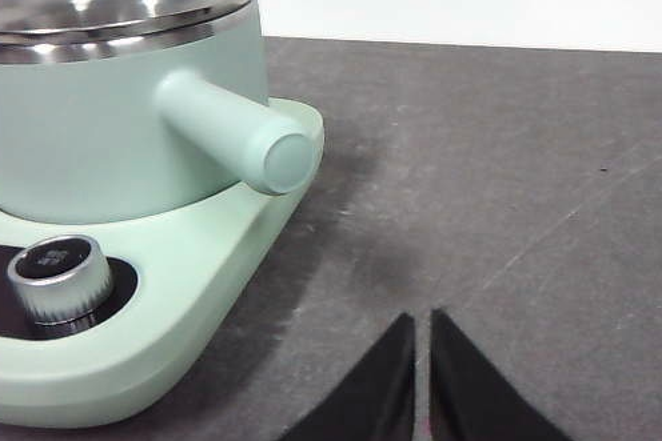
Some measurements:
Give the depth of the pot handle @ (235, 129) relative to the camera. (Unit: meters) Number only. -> 0.232
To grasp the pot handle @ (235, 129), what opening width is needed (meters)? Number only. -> 0.028
